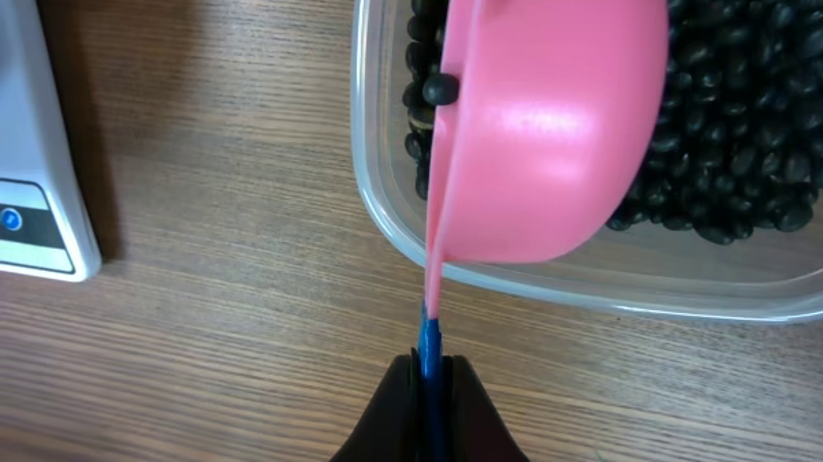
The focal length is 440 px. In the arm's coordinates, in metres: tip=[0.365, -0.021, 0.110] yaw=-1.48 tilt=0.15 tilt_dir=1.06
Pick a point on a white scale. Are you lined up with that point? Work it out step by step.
White scale: pixel (49, 249)
Going straight down, the gripper lands at: (452, 275)
Offset right in the picture ≈ -0.223 m
Offset up in the picture ≈ -0.032 m, after correcting for the viewing angle (in raw pixels, the point is above the landing spot)
Picture right, in the arm's axes = (cos(yaw), sin(yaw)) = (cos(-1.48), sin(-1.48)) = (0.091, -0.996)
Picture up, in the arm's axes = (-sin(yaw), cos(yaw)) = (0.996, 0.091)
Move = offset right * picture right + offset up * picture up = -0.223 * (0.091, -0.996) + (-0.032) * (0.996, 0.091) = (-0.052, 0.219) m
Goal = tip + move = (0.365, -0.021) + (-0.052, 0.219) = (0.313, 0.198) m
Distance to move = sqrt((-0.052)^2 + 0.219^2) = 0.225 m
Lined up (within 0.02 m)? 0.225 >= 0.02, so no
